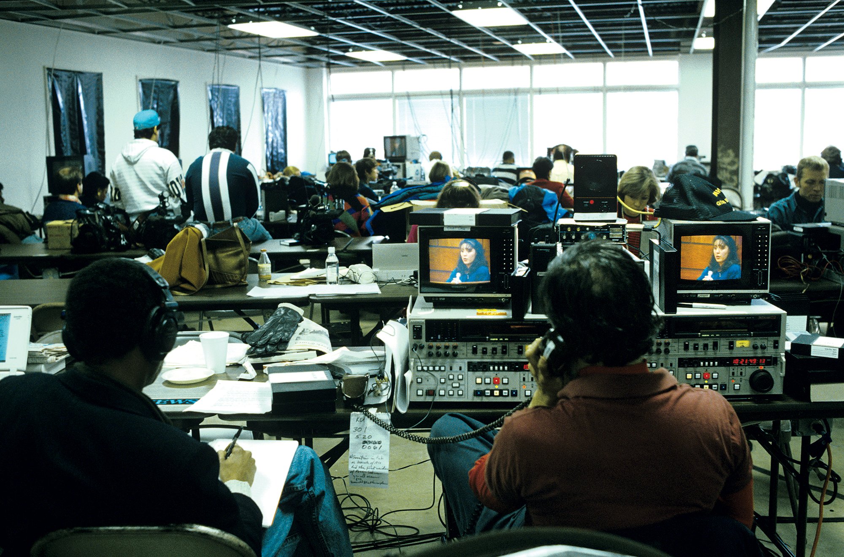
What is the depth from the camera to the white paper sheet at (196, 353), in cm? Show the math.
Edge pixels: (167, 354), (246, 351)
Real span parallel to the image plane ~ 28.1 cm
Span in the image = sqrt((246 - 167)**2 + (354 - 351)**2) = 79 px
Focal length ~ 720 px
Distance = focal length * real span / span in the image = 720 * 28.1 / 79 = 256.1 cm
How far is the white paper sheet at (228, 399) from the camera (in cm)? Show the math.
Edge pixels: (190, 406), (271, 410)
Real span parallel to the image plane ~ 24.3 cm
Span in the image = sqrt((271 - 190)**2 + (410 - 406)**2) = 81 px
Distance = focal length * real span / span in the image = 720 * 24.3 / 81 = 216.0 cm
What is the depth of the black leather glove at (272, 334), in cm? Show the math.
Edge pixels: (247, 354), (300, 314)
Real span parallel to the image plane ~ 24.4 cm
Span in the image = sqrt((300 - 247)**2 + (354 - 314)**2) = 66 px
Distance = focal length * real span / span in the image = 720 * 24.4 / 66 = 266.2 cm
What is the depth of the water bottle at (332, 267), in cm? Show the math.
Edge pixels: (331, 246), (332, 284)
Real span parallel to the image plane ~ 20.2 cm
Span in the image = sqrt((332 - 331)**2 + (284 - 246)**2) = 38 px
Distance = focal length * real span / span in the image = 720 * 20.2 / 38 = 382.7 cm
